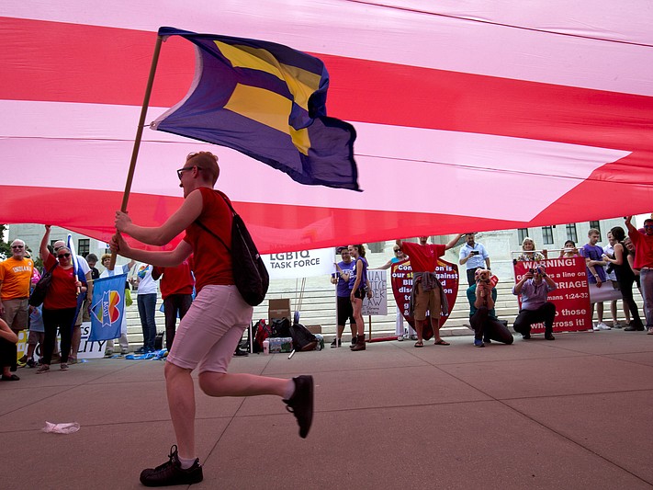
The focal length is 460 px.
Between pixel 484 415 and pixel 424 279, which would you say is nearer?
pixel 484 415

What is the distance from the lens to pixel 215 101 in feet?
9.41

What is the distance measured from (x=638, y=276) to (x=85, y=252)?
33977 millimetres

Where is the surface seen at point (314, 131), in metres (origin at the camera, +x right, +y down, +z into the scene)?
(-0.07, -0.70, 2.90)

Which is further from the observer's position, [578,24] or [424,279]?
[424,279]

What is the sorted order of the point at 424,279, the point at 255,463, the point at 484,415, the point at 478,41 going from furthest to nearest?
the point at 424,279, the point at 478,41, the point at 484,415, the point at 255,463

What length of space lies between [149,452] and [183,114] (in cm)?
196

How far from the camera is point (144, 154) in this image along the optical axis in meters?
4.52

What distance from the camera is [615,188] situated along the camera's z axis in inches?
192

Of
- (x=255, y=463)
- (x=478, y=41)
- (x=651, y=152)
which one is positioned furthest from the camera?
(x=651, y=152)

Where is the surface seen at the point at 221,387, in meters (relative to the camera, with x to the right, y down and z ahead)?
(-0.50, 0.68, 2.22)

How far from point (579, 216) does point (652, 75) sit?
186cm

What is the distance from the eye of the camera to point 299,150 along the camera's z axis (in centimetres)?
297

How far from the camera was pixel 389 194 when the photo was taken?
5051 mm

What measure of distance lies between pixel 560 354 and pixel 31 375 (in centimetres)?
691

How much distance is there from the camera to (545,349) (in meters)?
6.19

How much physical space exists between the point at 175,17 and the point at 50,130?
165 cm

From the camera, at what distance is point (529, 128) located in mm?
4244

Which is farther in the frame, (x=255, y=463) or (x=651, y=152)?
(x=651, y=152)

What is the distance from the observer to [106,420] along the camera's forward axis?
345 cm

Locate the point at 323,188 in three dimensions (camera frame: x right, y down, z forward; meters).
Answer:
(-0.03, -0.60, 4.91)

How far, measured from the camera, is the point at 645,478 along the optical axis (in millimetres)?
1872

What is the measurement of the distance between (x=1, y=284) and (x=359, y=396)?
229 inches
